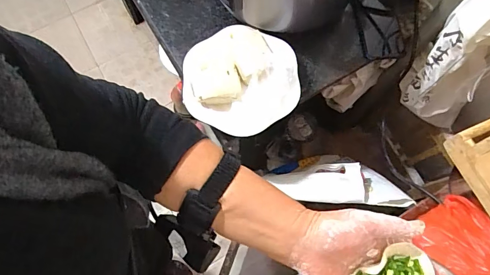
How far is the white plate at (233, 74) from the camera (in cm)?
61.7
